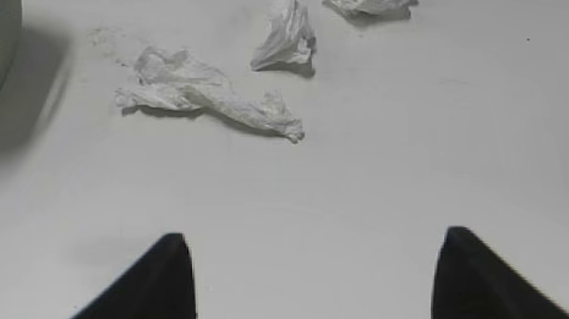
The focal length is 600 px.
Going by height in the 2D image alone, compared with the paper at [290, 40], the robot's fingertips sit lower.
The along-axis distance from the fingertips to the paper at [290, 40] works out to 347 millimeters.
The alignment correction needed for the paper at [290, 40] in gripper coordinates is 15 millimeters left and 36 millimeters down.
